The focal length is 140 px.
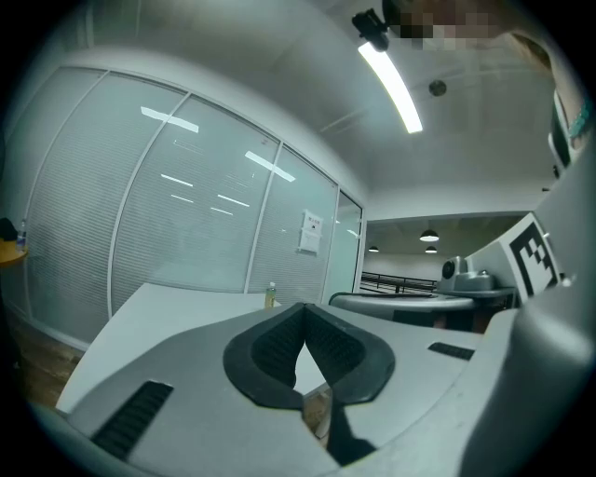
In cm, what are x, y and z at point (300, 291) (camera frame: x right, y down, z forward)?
(1.5, 60.8, 151.0)

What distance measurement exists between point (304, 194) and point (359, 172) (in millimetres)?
1638

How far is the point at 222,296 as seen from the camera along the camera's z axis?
889 millimetres

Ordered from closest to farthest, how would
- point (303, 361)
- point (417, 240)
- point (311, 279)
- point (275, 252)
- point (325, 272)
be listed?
point (303, 361), point (275, 252), point (311, 279), point (325, 272), point (417, 240)

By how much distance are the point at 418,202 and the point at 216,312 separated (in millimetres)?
3022

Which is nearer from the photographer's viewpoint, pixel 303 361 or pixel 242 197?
pixel 303 361

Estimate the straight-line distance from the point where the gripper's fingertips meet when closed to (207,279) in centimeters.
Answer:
110.5

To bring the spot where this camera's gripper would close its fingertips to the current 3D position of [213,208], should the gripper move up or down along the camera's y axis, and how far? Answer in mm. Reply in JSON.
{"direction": "up", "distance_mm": 273}

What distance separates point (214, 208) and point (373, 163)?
10.889 feet

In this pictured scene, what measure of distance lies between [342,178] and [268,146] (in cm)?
127.9

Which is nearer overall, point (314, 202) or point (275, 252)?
point (275, 252)

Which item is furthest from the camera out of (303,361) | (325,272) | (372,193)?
(372,193)

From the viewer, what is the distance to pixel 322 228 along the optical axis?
1760 mm

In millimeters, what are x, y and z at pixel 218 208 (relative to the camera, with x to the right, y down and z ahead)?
(-627, -223, 997)

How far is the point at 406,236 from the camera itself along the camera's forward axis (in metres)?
4.87

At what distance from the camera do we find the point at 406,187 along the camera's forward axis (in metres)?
2.19

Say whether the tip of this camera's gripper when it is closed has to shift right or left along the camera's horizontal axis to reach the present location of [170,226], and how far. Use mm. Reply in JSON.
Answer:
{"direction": "left", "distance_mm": 891}

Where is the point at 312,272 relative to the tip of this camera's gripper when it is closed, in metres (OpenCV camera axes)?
(0.152, 0.372, 1.526)

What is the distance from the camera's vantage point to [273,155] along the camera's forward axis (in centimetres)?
131.5

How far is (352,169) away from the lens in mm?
2313

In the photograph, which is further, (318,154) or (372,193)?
(372,193)

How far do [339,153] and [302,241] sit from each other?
1.66m

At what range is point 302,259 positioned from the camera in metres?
1.53

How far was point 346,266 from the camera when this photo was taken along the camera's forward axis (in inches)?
86.05

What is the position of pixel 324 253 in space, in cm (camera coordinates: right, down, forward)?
(32.8, 21.9, 177.4)

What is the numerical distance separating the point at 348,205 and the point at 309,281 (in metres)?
1.43

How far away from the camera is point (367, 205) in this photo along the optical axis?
2.62 metres
